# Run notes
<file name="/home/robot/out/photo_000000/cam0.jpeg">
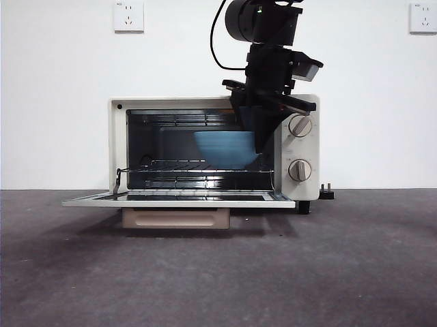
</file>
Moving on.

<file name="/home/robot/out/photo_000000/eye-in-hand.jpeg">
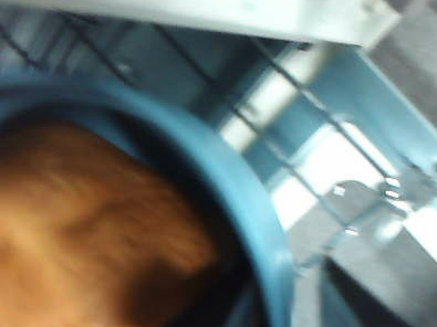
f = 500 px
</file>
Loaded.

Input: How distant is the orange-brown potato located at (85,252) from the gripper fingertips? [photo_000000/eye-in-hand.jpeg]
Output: 5.2 centimeters
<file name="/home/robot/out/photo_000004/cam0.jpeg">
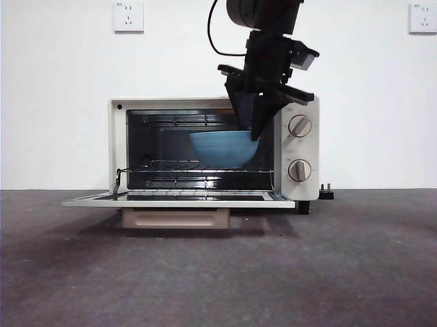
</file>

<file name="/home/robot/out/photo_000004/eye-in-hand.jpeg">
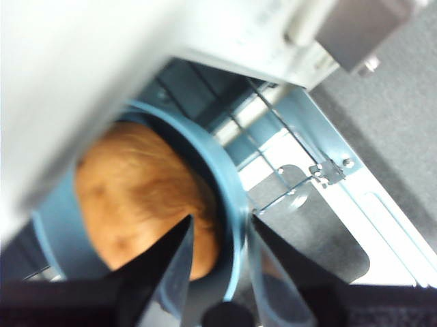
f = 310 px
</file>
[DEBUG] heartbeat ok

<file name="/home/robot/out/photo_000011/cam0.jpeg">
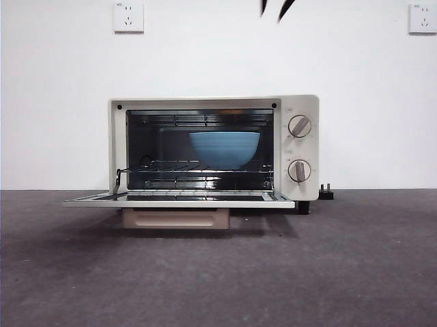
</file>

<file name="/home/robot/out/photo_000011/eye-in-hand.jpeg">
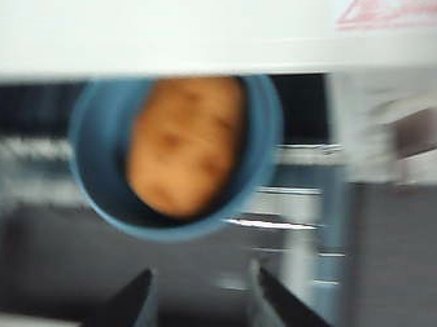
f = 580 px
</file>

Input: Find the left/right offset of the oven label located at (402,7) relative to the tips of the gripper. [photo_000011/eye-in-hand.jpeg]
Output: right by 7.8 centimeters
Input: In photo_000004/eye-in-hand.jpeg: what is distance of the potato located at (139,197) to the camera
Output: 13.4 centimeters
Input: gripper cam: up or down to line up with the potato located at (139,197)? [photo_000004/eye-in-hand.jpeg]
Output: up
